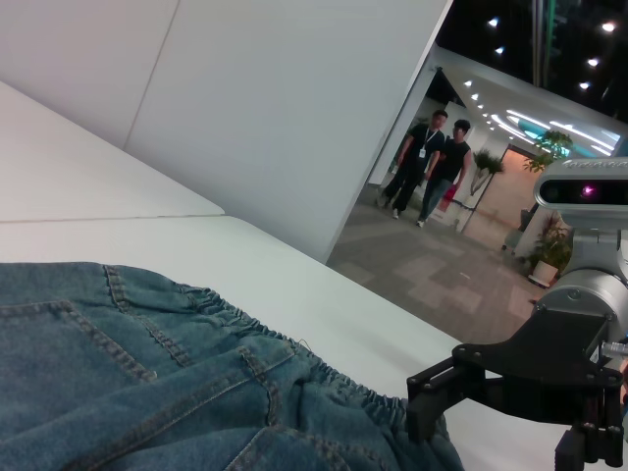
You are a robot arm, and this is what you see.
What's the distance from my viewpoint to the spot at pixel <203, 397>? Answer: 1.1 ft
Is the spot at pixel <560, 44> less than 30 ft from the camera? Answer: yes
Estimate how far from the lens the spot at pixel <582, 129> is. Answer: 16.3 ft
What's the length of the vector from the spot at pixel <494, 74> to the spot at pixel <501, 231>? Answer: 4.4 ft
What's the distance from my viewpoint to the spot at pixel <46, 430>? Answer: 0.8 ft
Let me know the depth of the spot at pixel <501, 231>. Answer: 16.9 ft
